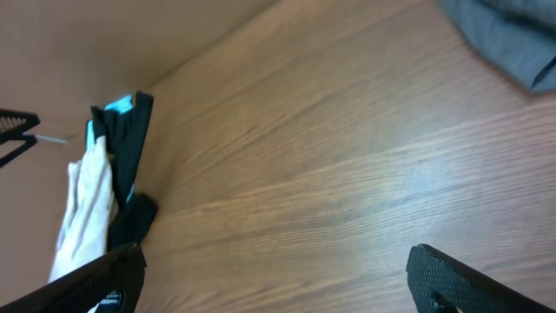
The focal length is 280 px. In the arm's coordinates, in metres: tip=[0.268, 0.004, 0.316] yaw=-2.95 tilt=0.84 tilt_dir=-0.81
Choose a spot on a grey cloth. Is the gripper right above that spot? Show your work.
Grey cloth: at (508, 38)
Where the gripper would land: (404, 236)
Error right in the picture ≈ 0.136 m
Error up in the picture ≈ 0.223 m
Picture right, in the arm's axes = (cos(yaw), sin(yaw)) = (cos(-2.95), sin(-2.95)) = (-0.982, -0.190)
Picture up, in the arm's axes = (-sin(yaw), cos(yaw)) = (0.190, -0.982)
Move = error right × picture right + error up × picture up = 0.136 × (-0.982, -0.190) + 0.223 × (0.190, -0.982) = (-0.091, -0.245) m
New position = tip + move = (0.268, 0.004) + (-0.091, -0.245) = (0.177, -0.241) m
Length of the move = √((-0.091)² + (-0.245)²) = 0.261 m
Lined up (within 0.02 m)? 0.261 ≥ 0.02, so no
